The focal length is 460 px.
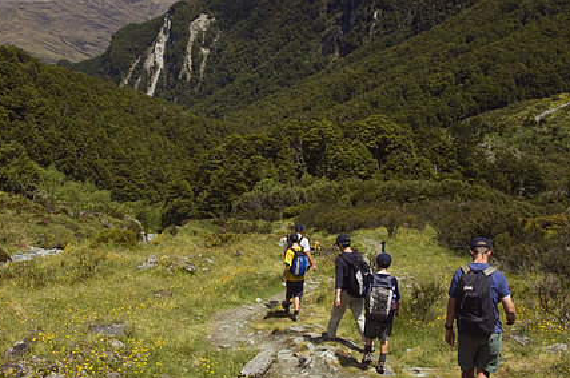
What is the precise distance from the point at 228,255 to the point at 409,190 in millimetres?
22546

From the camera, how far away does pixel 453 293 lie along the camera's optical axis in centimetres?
600

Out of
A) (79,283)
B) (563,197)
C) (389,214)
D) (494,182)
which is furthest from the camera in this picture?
(494,182)

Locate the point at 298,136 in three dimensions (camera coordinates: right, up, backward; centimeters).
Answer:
(200, 814, -7160)

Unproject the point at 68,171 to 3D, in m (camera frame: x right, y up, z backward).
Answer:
(-35.59, 2.84, -73.26)

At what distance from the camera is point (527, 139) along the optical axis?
256 feet

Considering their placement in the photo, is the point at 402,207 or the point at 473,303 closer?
the point at 473,303

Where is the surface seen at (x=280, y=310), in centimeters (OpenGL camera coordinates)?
(-12, -304, -1173)

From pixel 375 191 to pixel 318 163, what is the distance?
31.2 meters

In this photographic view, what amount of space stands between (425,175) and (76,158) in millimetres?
54907

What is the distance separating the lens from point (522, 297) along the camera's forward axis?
1186 cm

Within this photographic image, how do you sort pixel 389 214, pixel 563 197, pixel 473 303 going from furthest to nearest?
pixel 563 197 → pixel 389 214 → pixel 473 303

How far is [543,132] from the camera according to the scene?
7854 cm

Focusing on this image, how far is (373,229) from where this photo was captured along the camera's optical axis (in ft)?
86.3

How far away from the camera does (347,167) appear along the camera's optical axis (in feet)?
205

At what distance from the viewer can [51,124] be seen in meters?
76.2

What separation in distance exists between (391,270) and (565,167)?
59583mm

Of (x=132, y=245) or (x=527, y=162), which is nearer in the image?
(x=132, y=245)

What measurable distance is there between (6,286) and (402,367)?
11.8 meters

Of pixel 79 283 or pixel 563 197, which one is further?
pixel 563 197

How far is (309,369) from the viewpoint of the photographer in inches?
299

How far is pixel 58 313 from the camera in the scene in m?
10.3

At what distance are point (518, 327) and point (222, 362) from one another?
6032 mm
